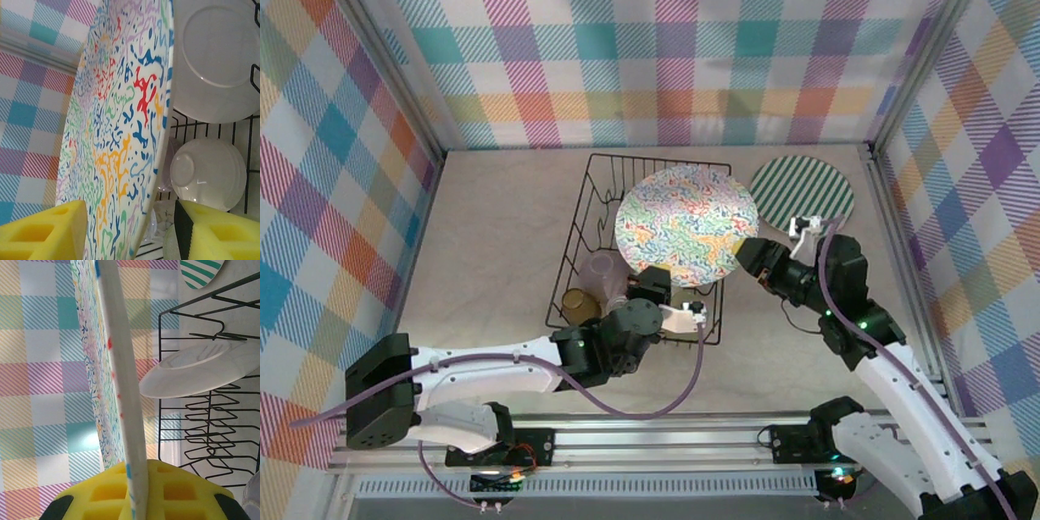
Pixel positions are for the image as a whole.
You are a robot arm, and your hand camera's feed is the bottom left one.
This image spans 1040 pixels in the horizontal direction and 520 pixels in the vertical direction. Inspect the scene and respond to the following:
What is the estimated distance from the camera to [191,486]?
2.66 inches

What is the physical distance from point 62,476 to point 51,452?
0.262 feet

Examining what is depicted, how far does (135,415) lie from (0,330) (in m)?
0.632

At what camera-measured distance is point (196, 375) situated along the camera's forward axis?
262mm

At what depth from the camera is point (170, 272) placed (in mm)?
627

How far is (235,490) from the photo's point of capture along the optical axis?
396 mm

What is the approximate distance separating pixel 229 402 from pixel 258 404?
0.236ft

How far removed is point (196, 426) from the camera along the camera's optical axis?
21.26 inches

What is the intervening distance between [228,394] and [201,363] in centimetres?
16.2

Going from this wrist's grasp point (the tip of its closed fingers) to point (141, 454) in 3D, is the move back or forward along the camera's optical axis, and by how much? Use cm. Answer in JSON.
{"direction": "back", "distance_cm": 3.1}

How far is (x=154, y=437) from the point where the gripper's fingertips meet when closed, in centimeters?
58.2

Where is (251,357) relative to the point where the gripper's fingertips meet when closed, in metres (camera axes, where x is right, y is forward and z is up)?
(0.145, 0.163, 0.076)

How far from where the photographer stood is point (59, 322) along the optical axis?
59.1 centimetres

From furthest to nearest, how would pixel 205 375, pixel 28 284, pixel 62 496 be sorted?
pixel 28 284
pixel 205 375
pixel 62 496

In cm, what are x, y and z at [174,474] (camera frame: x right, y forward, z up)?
(1.6, 7.4, -3.0)

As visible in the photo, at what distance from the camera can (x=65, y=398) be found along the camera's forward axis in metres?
0.610

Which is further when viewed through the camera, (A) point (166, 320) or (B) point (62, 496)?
(A) point (166, 320)

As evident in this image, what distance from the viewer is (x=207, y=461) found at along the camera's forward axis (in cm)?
49.9

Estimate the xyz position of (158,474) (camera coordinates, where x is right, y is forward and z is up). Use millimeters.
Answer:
(10, 75, -30)

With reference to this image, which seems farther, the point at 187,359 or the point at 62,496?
the point at 187,359

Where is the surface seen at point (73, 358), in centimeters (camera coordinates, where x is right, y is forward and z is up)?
(-15.8, 60.4, 8.9)

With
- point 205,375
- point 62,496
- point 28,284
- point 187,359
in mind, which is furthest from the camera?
point 28,284

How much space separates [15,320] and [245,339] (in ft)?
1.816

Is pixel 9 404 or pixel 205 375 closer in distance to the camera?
pixel 205 375

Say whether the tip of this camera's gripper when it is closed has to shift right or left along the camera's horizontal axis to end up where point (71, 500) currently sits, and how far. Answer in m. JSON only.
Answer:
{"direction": "left", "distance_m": 0.022}

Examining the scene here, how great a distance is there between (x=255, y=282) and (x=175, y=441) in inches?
19.00

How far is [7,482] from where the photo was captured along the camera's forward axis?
0.604m
